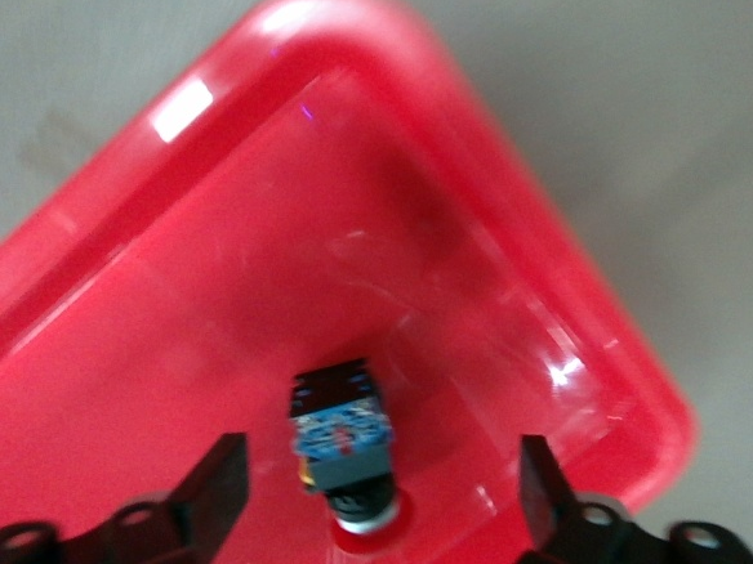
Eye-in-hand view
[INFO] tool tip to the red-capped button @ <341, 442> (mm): 41
